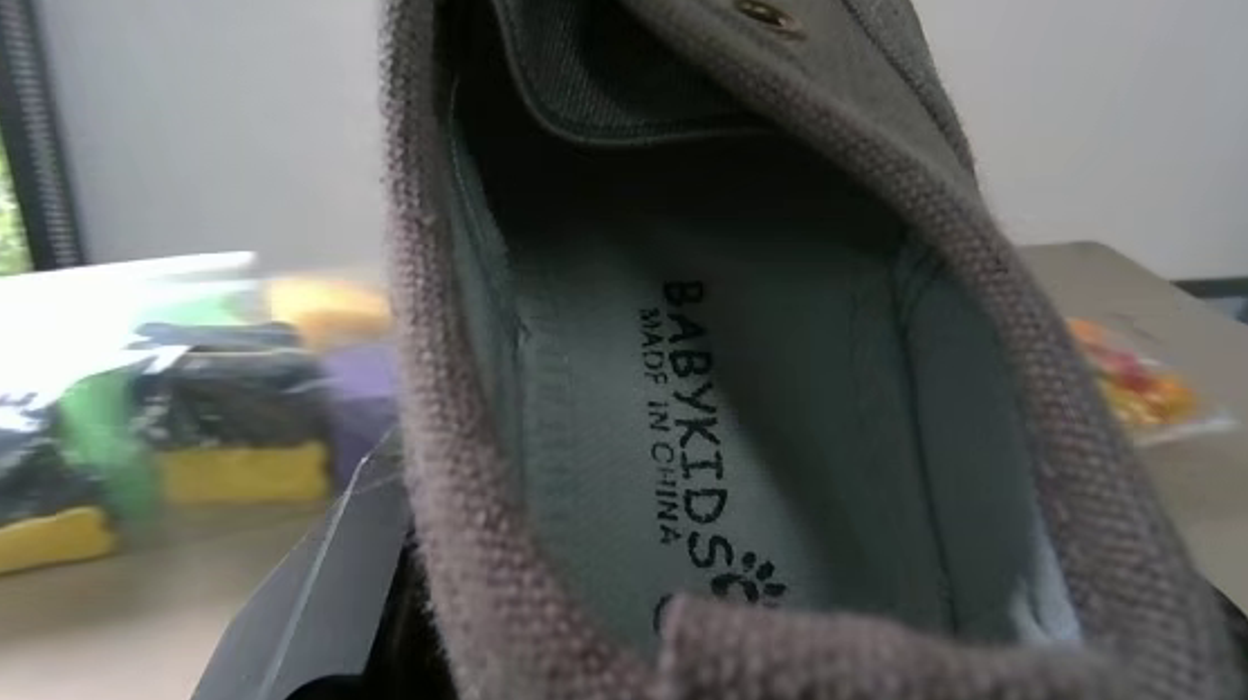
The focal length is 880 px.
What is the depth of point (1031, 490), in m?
0.067
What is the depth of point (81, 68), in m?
0.514
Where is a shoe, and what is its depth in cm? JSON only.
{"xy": [813, 577], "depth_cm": 9.7}
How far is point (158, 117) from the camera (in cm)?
53.7
